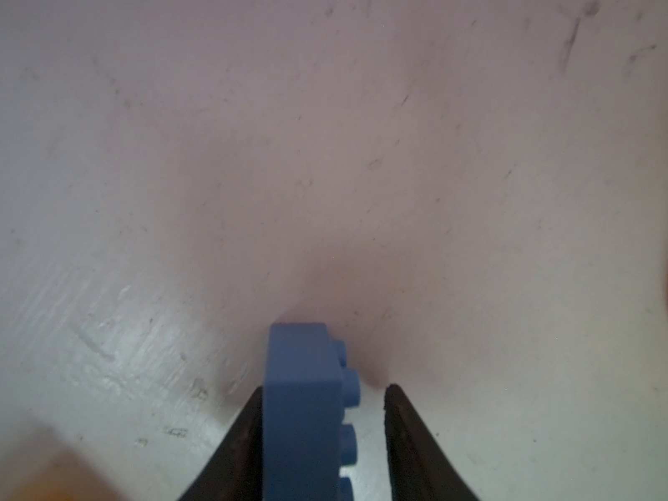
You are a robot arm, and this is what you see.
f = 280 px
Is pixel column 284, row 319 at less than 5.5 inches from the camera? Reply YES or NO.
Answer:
YES
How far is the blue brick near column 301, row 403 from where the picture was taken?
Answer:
2.7 inches
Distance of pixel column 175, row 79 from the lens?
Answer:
3.1 inches
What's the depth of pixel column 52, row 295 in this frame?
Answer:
3.2 inches
